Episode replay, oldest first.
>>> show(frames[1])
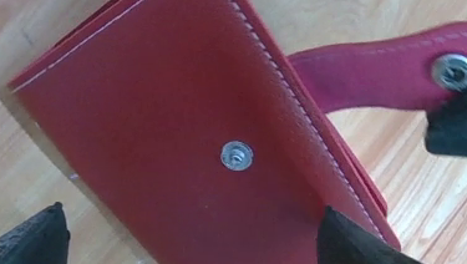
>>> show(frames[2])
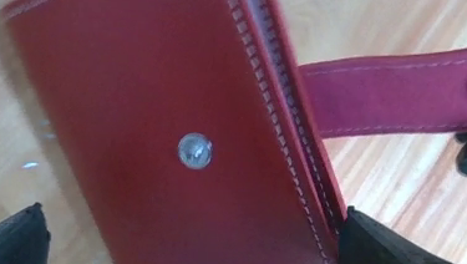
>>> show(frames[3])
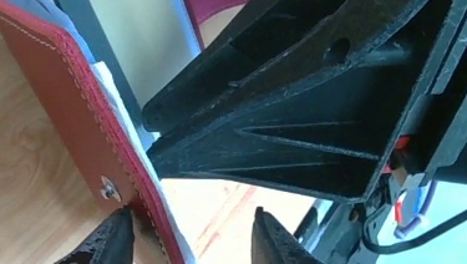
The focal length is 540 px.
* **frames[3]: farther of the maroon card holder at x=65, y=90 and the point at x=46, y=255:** The point at x=46, y=255
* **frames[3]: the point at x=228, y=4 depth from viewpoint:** 24.7 cm
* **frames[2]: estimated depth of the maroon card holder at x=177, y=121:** 13.9 cm
